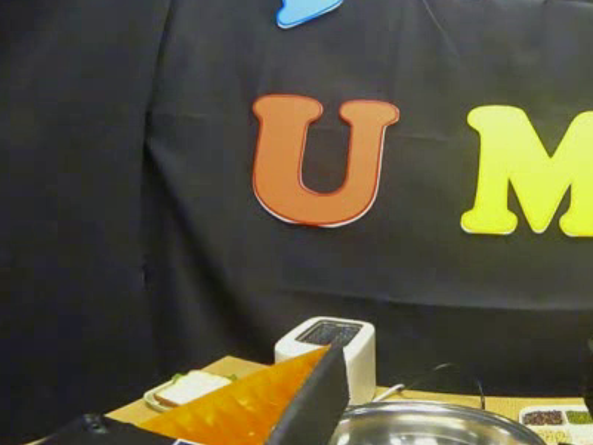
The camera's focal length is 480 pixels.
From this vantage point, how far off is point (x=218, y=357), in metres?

1.029 m

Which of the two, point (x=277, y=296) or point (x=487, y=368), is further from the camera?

point (x=277, y=296)

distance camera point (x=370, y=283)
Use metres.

0.933 m

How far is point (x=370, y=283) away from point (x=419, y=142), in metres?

0.337 m

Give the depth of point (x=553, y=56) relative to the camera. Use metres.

0.803 m

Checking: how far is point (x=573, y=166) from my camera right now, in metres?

0.802 m

